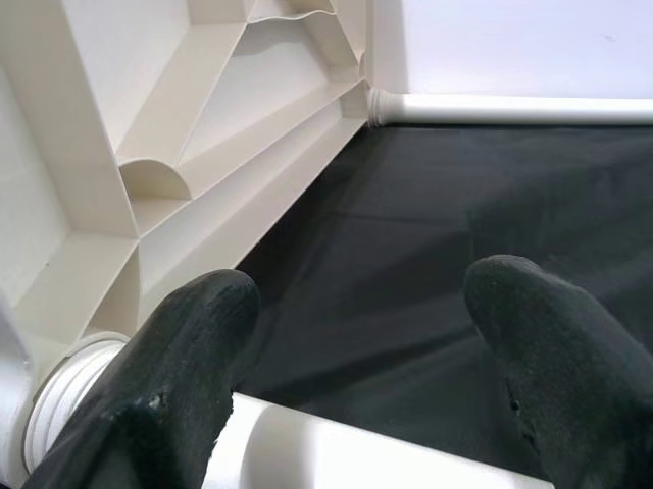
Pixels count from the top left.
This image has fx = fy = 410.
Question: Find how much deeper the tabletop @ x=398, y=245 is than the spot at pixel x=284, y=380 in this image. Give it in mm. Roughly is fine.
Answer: 103 mm

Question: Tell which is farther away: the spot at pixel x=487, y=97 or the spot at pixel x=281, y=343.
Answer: The spot at pixel x=487, y=97

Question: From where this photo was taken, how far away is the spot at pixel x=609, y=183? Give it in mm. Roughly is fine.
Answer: 350 mm

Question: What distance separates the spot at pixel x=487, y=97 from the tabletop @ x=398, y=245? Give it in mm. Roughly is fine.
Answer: 328 mm

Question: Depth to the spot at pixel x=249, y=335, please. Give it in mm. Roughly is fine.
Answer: 91 mm

